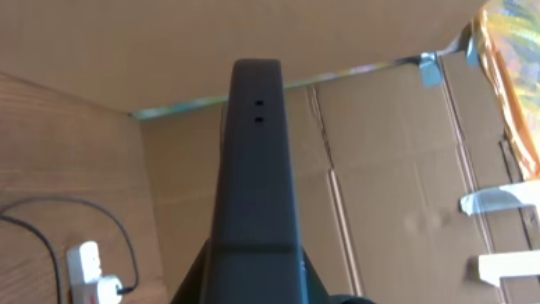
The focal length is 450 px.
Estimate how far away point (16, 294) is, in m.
0.561
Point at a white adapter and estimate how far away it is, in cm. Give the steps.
Position in the image: (95, 287)
Edges: (72, 300), (119, 293)
Span in pixels = sqrt((119 - 72)^2 + (300 - 293)^2) = 48 px
True span: about 6.8 cm
Depth = focal length * true span / span in pixels = 450 * 6.8 / 48 = 63.8 cm
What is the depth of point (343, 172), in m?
1.058
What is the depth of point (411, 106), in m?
1.057
